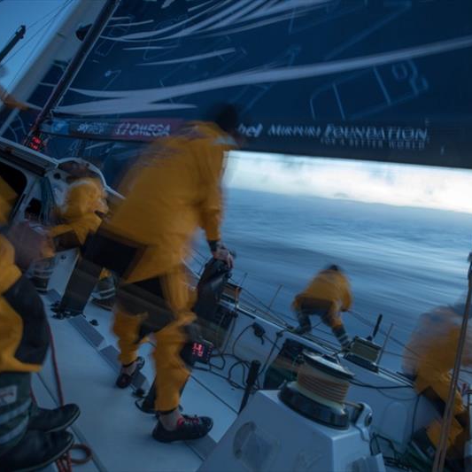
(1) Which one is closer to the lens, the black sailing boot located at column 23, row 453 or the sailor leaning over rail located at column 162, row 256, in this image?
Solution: The black sailing boot
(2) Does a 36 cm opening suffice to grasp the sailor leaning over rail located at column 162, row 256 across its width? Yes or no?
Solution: No
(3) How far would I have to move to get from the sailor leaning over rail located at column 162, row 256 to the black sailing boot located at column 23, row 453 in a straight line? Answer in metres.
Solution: Approx. 0.805 m
